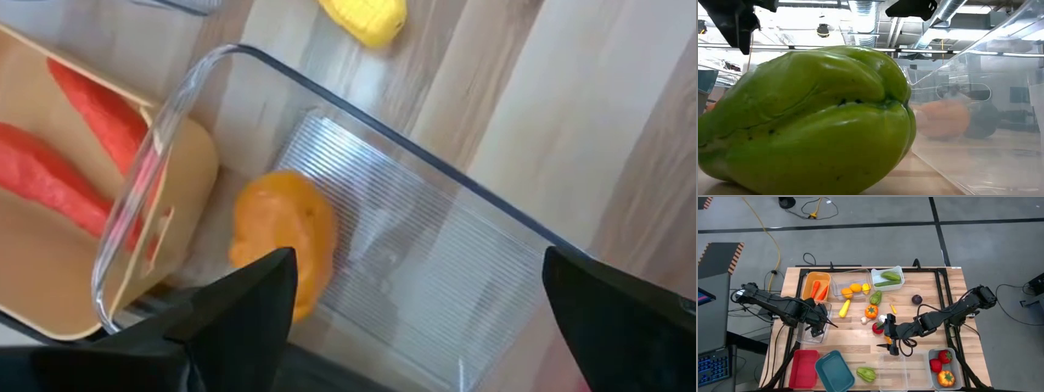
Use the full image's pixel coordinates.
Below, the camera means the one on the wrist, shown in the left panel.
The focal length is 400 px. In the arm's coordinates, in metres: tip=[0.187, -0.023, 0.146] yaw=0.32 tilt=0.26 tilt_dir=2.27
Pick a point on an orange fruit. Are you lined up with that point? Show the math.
Orange fruit: pixel (283, 234)
Where the gripper would land: (423, 204)
Error right in the image ≈ -0.077 m
Error up in the image ≈ -0.011 m
Image right, in the arm's axes = (cos(yaw), sin(yaw)) = (cos(0.32), sin(0.32)) = (0.949, 0.315)
Image up, in the arm's axes = (-sin(yaw), cos(yaw)) = (-0.315, 0.949)
Move = error right * image right + error up * image up = -0.077 * (0.949, 0.315) + (-0.011) * (-0.315, 0.949) = (-0.070, -0.035) m
Goal = tip + move = (0.187, -0.023) + (-0.070, -0.035) = (0.117, -0.058) m
Distance to move = sqrt((-0.070)^2 + (-0.035)^2) = 0.078 m
Lined up (within 0.02 m)? 0.078 >= 0.02, so no
